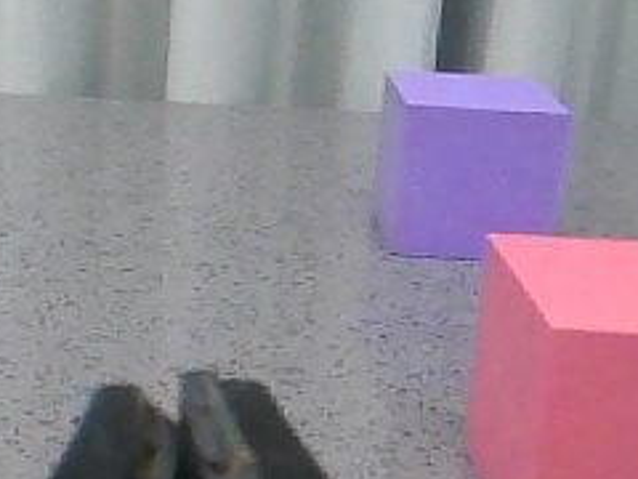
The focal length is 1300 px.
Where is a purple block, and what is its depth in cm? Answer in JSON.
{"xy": [474, 145], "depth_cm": 48.6}
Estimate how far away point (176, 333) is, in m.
0.42
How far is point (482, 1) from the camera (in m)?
0.73
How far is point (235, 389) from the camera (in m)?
0.12
